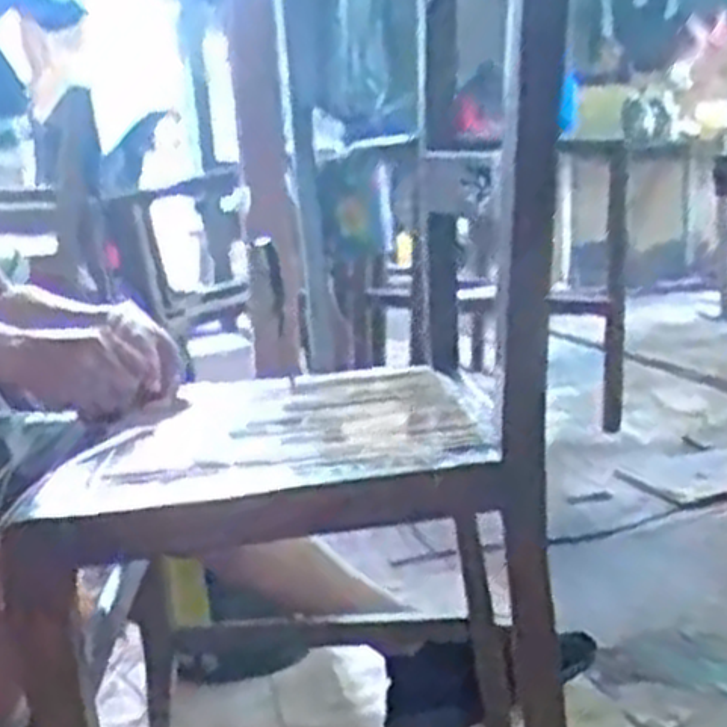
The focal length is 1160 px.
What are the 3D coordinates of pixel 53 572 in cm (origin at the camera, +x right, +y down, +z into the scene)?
(-24.1, 16.2, 88.1)

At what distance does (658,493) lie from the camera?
231.3 cm

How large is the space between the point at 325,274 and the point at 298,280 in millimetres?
70

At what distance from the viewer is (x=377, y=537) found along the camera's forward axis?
2.13 m

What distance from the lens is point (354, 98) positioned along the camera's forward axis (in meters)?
2.54

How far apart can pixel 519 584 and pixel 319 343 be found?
2061mm

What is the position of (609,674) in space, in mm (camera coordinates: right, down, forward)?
(318, 404, 1493)

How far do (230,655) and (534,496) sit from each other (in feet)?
2.44

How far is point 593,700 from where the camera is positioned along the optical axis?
55.19 inches

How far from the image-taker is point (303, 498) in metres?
0.87

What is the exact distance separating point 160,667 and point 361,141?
1.45 m

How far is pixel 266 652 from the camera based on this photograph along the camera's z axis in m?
1.50

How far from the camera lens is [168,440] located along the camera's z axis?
4.266 feet

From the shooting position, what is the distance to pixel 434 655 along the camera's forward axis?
1.37 meters

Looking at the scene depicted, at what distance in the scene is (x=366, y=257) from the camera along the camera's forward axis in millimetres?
2979

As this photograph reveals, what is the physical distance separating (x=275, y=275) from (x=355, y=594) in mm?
1677

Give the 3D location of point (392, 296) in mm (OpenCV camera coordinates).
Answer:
(70, -163, 2990)

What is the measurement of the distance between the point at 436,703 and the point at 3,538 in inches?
26.10
